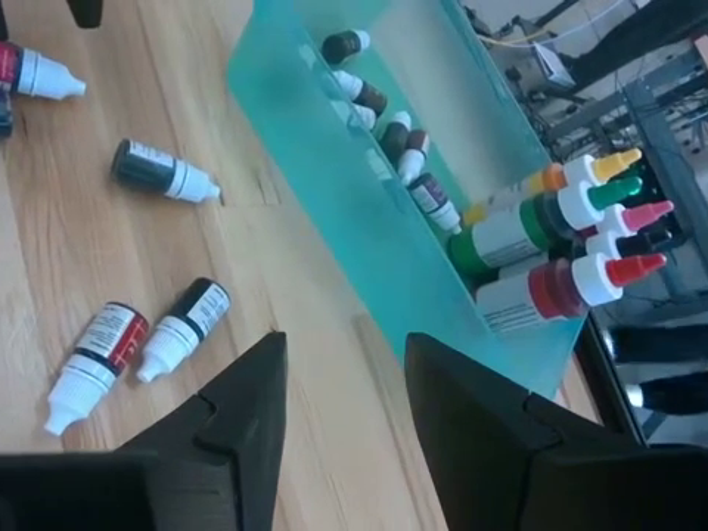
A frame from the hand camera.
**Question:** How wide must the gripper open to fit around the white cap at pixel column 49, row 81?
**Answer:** 15 millimetres

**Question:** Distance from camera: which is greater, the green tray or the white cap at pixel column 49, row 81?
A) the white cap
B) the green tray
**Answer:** B

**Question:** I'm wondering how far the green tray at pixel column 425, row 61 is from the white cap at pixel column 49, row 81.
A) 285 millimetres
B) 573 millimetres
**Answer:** A

